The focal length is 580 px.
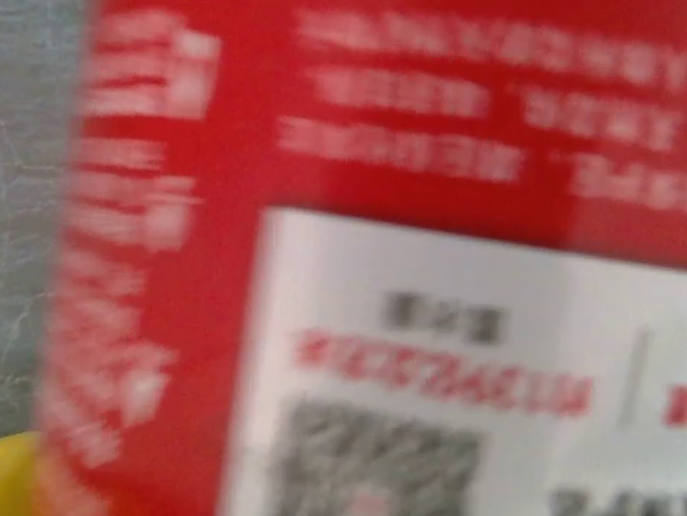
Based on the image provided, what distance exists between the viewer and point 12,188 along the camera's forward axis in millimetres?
89

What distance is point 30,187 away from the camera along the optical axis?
0.292 ft

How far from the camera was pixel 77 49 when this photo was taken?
8.9cm

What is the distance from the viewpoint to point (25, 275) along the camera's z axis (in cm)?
8.9

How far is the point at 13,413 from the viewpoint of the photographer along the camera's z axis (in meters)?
0.090

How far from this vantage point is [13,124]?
0.088 m

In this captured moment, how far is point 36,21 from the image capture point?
8.8 centimetres

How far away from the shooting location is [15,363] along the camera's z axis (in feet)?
0.295

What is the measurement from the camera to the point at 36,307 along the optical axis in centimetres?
9.0
